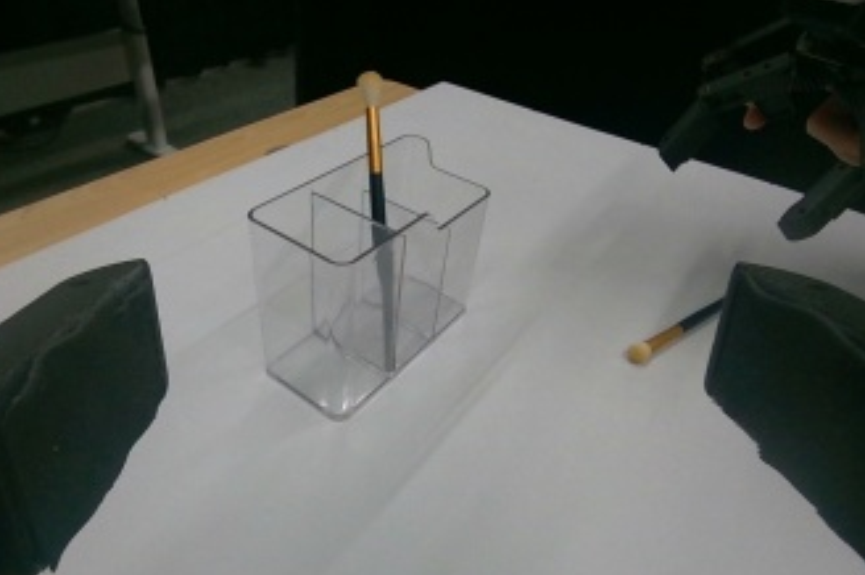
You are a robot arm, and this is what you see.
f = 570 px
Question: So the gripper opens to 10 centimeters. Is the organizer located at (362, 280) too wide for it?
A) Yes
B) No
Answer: A

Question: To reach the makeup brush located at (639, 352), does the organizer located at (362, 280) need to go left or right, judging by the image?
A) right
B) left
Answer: A

